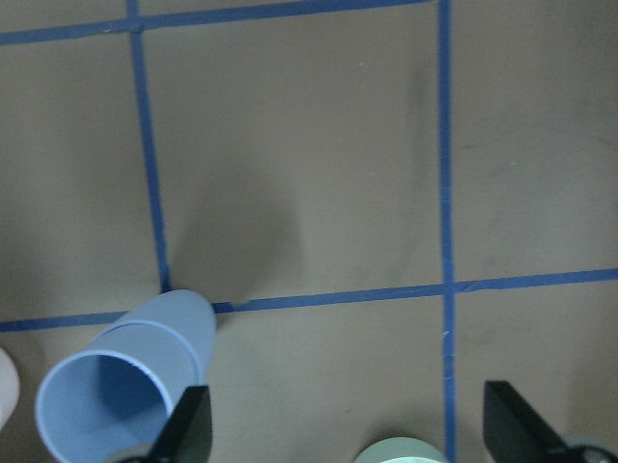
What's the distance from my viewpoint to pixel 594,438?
425 millimetres

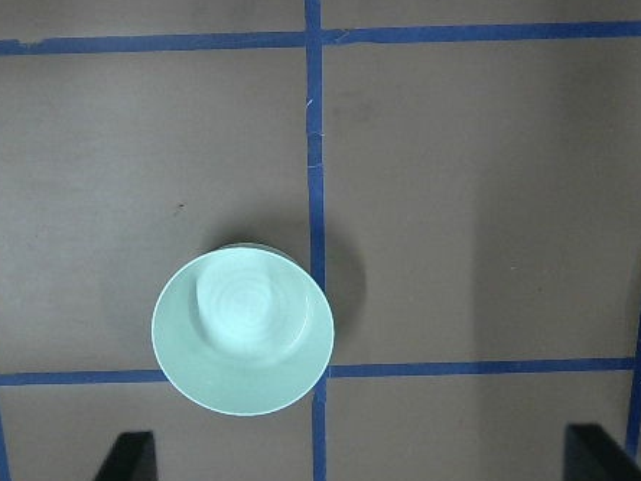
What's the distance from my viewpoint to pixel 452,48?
428 millimetres

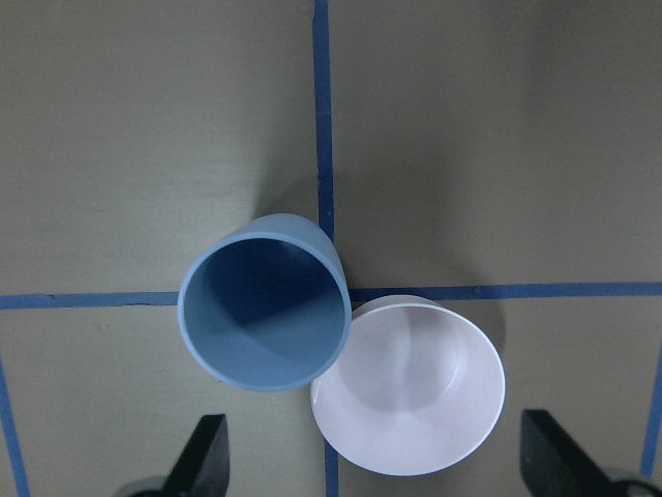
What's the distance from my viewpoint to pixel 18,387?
345 millimetres

